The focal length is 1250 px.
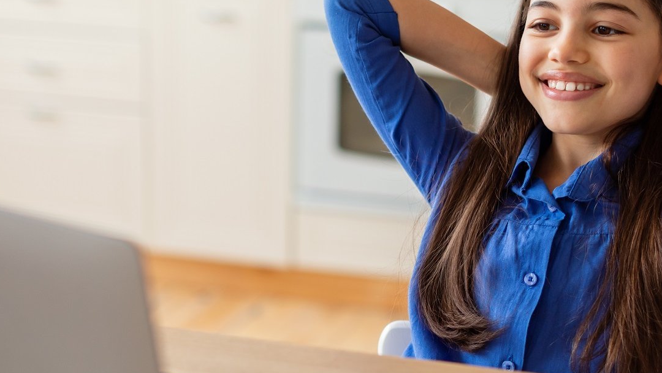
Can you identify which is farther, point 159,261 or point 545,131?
point 159,261

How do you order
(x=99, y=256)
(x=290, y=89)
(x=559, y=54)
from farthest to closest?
(x=290, y=89)
(x=559, y=54)
(x=99, y=256)

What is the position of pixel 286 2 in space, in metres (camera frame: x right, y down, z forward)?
(-0.11, -0.44, 3.02)

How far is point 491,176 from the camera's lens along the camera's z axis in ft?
4.70

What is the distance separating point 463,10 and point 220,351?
1.85 m

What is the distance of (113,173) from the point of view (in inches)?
130

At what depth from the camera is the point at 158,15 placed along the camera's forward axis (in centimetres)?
315

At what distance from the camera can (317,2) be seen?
298 centimetres

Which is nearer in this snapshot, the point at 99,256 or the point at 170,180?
the point at 99,256

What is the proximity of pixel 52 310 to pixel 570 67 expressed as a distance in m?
0.75

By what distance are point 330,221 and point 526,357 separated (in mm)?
1810

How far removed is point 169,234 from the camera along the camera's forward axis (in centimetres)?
331

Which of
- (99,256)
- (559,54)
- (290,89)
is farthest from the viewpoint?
(290,89)

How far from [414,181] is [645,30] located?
0.35m

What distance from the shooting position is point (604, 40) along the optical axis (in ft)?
4.45

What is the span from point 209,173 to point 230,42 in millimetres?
345

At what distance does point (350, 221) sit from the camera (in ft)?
10.3

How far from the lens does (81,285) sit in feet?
2.41

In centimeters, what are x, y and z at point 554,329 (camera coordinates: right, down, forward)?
(24, 15, 134)

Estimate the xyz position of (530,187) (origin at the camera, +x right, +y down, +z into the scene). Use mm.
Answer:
(226, 1, 1413)

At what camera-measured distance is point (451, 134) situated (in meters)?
1.53

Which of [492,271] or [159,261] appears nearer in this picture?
[492,271]

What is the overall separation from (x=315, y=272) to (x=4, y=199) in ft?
2.87
